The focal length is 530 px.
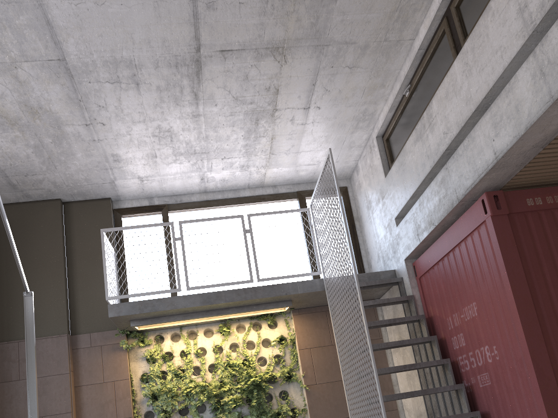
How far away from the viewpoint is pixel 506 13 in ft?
14.0

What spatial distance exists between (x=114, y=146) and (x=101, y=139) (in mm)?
206

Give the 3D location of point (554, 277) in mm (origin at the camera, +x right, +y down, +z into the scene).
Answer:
(2410, 597, 4600)

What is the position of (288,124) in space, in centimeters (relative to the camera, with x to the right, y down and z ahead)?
(12, -104, 693)

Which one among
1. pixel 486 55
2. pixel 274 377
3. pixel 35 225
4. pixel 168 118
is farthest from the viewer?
pixel 35 225

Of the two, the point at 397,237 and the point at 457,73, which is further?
the point at 397,237

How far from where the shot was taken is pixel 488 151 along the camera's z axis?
4.59 meters

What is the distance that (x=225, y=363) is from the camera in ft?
23.3

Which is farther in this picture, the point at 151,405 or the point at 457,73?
the point at 151,405

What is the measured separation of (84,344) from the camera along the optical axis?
690 cm

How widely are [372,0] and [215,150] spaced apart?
2.77 meters

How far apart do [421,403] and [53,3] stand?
5.68 m

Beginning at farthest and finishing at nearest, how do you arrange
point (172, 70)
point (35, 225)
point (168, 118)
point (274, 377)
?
point (35, 225), point (274, 377), point (168, 118), point (172, 70)

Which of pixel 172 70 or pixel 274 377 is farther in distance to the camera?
pixel 274 377

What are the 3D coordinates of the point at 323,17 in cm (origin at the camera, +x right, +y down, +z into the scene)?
(43, -179, 541)

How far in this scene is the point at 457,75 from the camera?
5049 millimetres

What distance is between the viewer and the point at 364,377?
5198 millimetres

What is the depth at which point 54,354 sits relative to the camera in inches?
264

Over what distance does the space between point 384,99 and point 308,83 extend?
109cm

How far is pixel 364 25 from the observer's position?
559 centimetres

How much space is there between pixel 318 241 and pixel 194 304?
5.71 feet

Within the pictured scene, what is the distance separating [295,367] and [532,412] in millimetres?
3520

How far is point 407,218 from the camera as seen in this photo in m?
6.38
